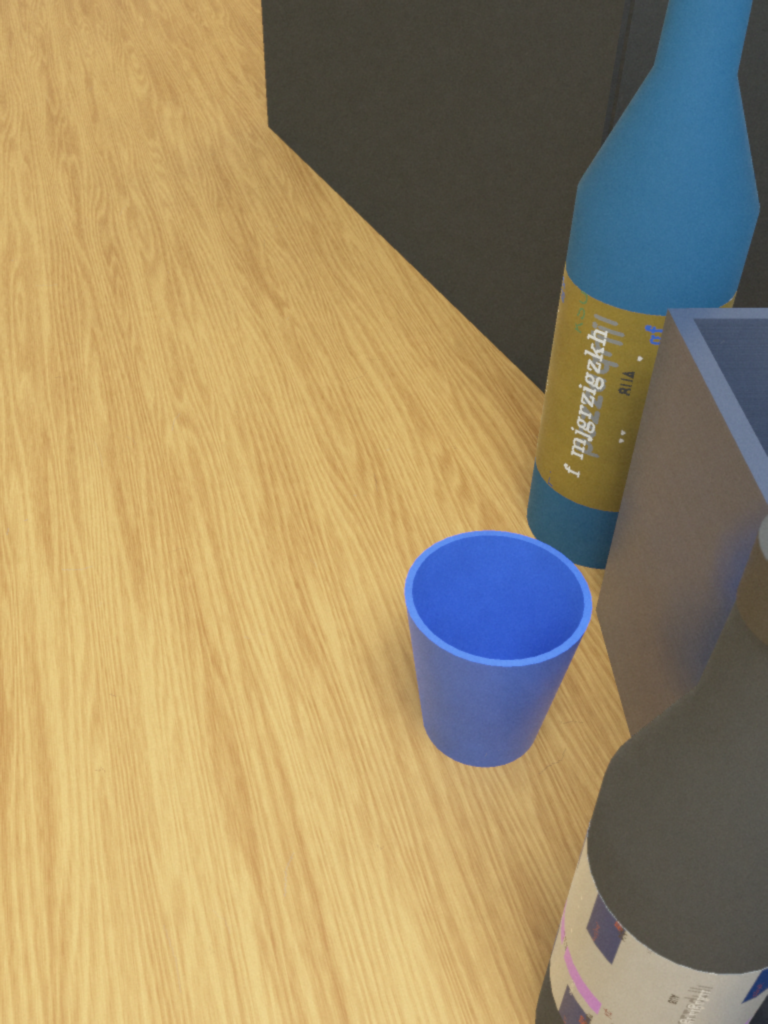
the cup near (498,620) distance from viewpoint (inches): 17.2
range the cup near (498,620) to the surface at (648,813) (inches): 8.1
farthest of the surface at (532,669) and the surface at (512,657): surface at (512,657)
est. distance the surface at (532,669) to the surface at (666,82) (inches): 9.1
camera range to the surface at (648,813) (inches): 9.2
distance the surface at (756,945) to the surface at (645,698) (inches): 7.2
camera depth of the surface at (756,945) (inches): 9.2
